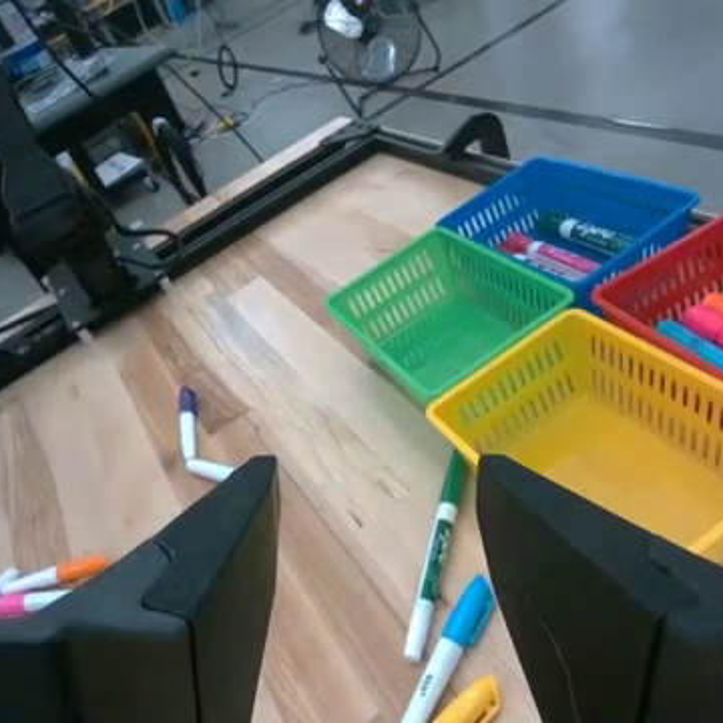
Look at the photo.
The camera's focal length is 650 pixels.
Q1. OK, so which way does the blue marker seen at (671, 332) need to be slid to line up with the gripper, left or right in this view?
A1. left

Q2. Hey, is the green marker seen at (454, 485) off to the right of your fingertips? Yes or no?
A2. yes

Q3. Does 20 cm of forward motion undershoot the blue marker seen at (671, 332), in terms of where the gripper's fingertips end up? Yes or no?
A3. yes

